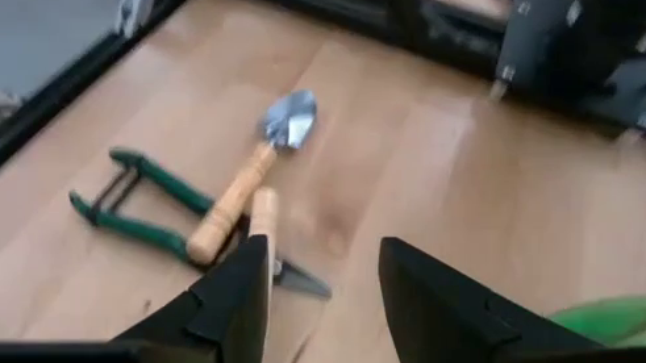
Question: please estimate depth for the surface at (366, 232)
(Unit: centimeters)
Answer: The depth is 28.0 cm.

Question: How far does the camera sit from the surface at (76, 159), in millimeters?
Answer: Depth: 281 mm.

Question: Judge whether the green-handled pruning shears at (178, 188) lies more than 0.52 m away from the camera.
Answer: No

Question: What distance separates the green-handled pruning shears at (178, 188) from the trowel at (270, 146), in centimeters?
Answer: About 6.6 cm apart.

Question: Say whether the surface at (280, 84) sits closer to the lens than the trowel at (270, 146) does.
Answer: No

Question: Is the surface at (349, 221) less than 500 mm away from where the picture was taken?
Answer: Yes

